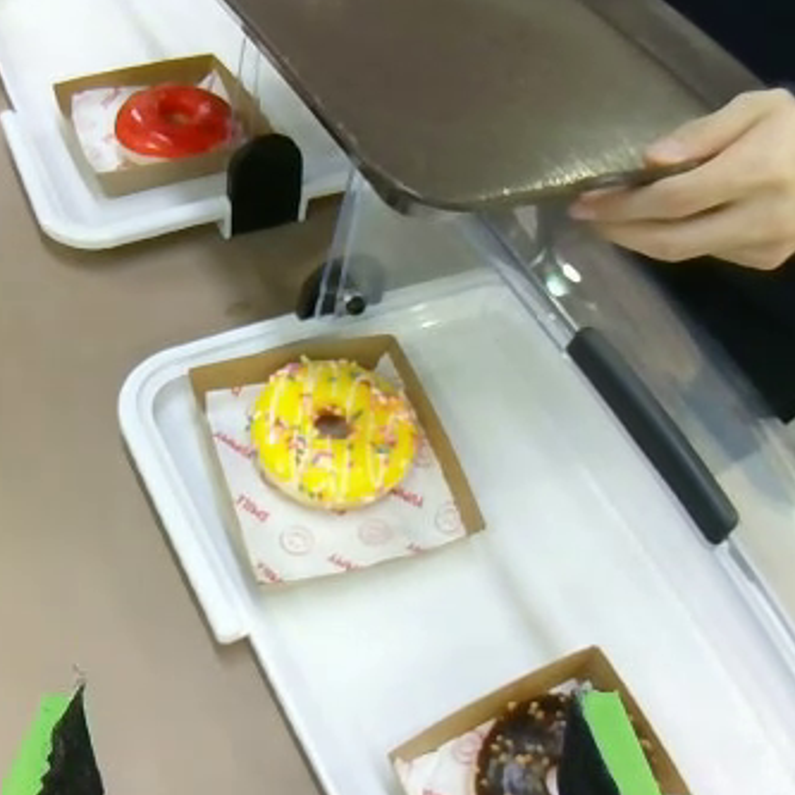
### If this photo were rotated 90 degrees counterclockwise, would the red-glazed donut at <173, 120> end up below or above the yellow donut at <333, 428>? Answer in JSON.
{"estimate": "below"}

### Suppose someone exchanges the positions of the yellow donut at <333, 428> and the dark chocolate donut at <524, 746>; where would the dark chocolate donut at <524, 746> sit relative to the yellow donut at <333, 428> in the photo, left or right? Answer in JSON.
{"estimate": "left"}

### To keep the dark chocolate donut at <524, 746> from colliding with the red-glazed donut at <173, 120>, which sideways direction in the image should it not be moved, left or right? Answer in JSON.
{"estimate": "left"}

